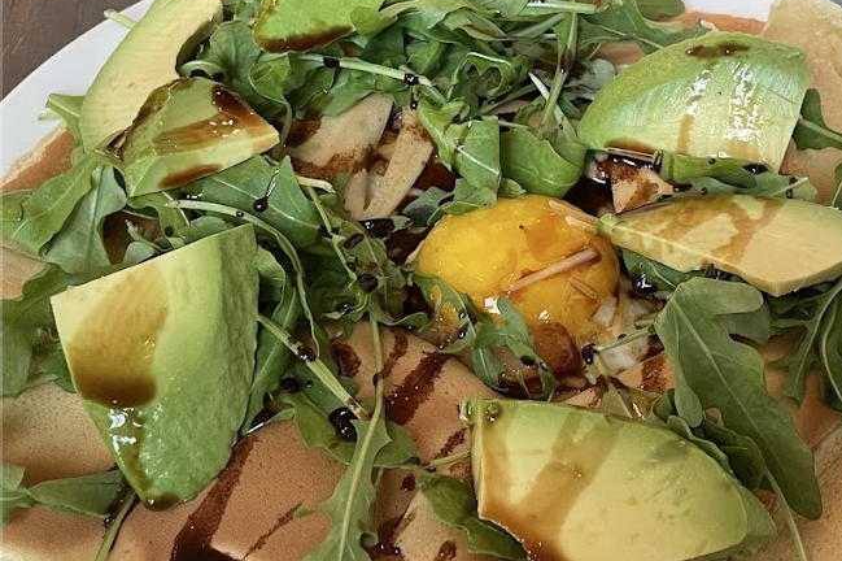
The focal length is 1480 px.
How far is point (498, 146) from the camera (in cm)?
38.1
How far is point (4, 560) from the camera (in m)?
0.326
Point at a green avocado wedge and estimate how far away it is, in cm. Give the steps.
Location: (605, 495)
Edge pixels: (472, 456), (768, 539)
Size in the image = √((768 - 472)² + (539 - 456)²) = 307 px
True size ≈ 6.4 cm
Distance from the camera = focal length × true size / size in the image = 1480 × 6.4 / 307 = 30.9 cm
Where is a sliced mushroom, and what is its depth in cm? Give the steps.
Location: (397, 170)
Edge pixels: (363, 218), (423, 129)
Size in the image = √((423 - 363)² + (218 - 129)²) = 107 px
True size ≈ 2.9 cm
Distance from the camera = focal length × true size / size in the image = 1480 × 2.9 / 107 = 40.1 cm
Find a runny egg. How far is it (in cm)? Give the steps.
Location: (526, 261)
Edge pixels: (427, 238), (616, 282)
Size in the image = √((616 - 427)² + (282 - 238)²) = 194 px
True size ≈ 4.8 cm
Distance from the camera = focal length × true size / size in the image = 1480 × 4.8 / 194 = 36.6 cm
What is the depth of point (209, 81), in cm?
38.5
